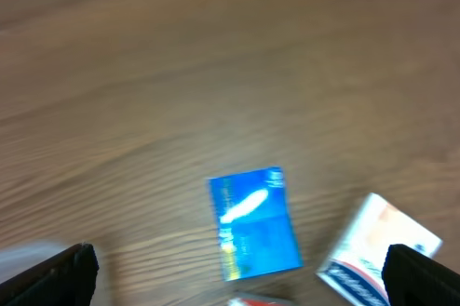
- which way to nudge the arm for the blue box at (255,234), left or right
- Right.
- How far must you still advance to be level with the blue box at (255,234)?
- 7.4 inches.
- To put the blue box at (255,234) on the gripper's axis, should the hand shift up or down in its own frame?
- Down.
